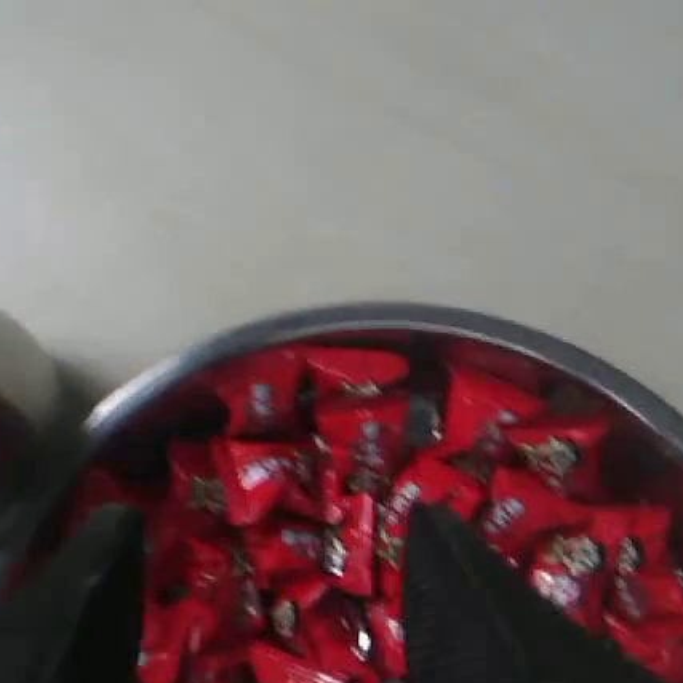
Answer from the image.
Q: From the fingertips, how would one move along the gripper's axes to arrive at the steel bowl at pixel [410, 314]? (Unit: inches) Number only. Positive means right and up and forward.
A: (+1.5, +0.1, +4.4)
Q: In the direction the gripper is pointing, how far off is the small steel cup at pixel [11, 368]? (Unit: inches) Number only.
A: 3.5
Q: What is the lateral distance, with direction, from the gripper tips to the small steel cup at pixel [11, 368]? (Unit: inches) Number only. Count right as positive.
A: -2.7
